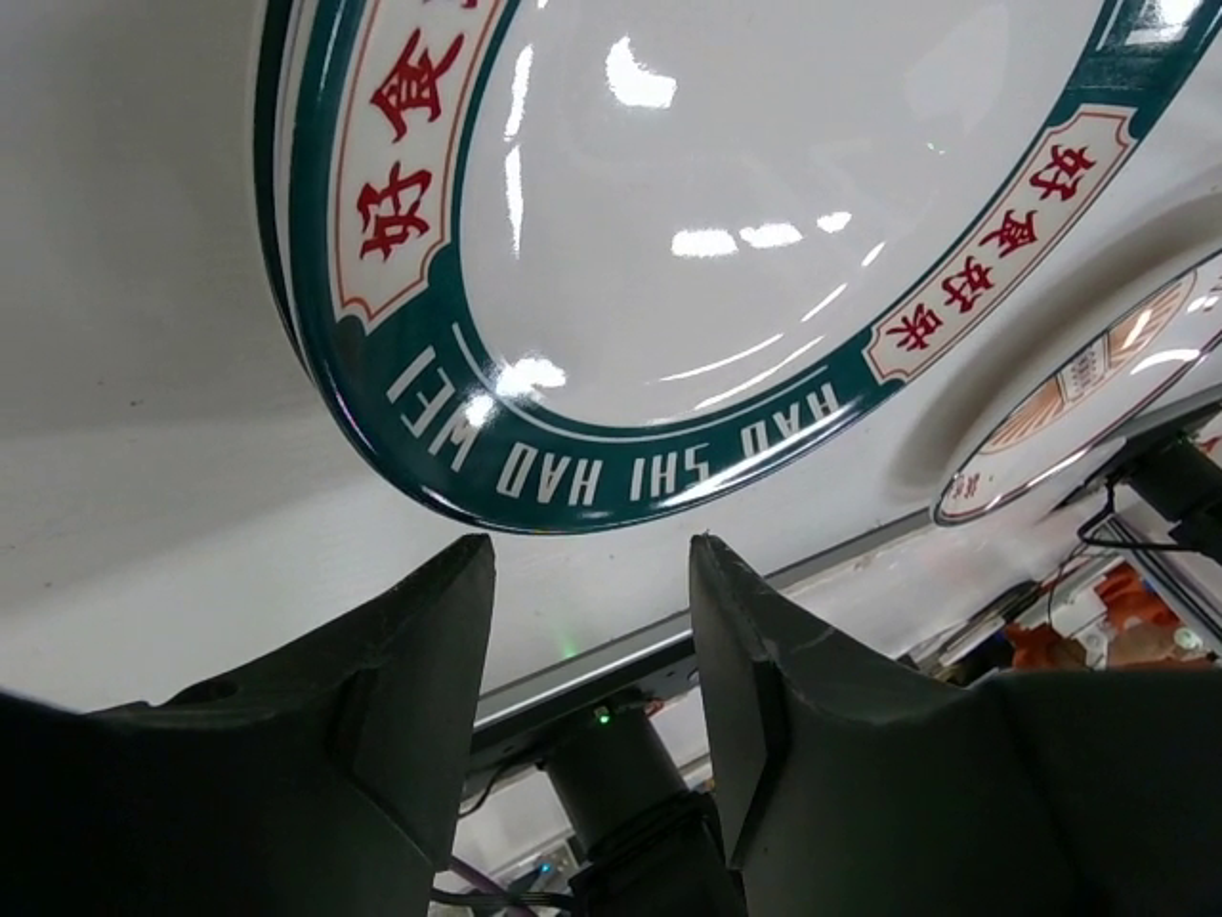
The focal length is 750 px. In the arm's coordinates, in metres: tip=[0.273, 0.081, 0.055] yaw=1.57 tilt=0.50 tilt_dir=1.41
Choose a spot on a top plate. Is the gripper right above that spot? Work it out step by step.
Top plate: at (596, 253)
Going straight down, the gripper lands at: (549, 487)
Offset right in the image ≈ 0.020 m
Offset up in the image ≈ 0.043 m
Image right, in the arm's axes = (cos(yaw), sin(yaw)) = (cos(1.57), sin(1.57)) = (0.001, 1.000)
Image up, in the arm's axes = (-sin(yaw), cos(yaw)) = (-1.000, 0.001)
Move = offset right × image right + offset up × image up = 0.020 × (0.001, 1.000) + 0.043 × (-1.000, 0.001) = (-0.043, 0.020) m
Target = tip + move = (0.273, 0.081) + (-0.043, 0.020) = (0.230, 0.101) m
Length of the move = √((-0.043)² + 0.020²) = 0.047 m
Lined up (within 0.02 m)? 0.047 ≥ 0.02, so no
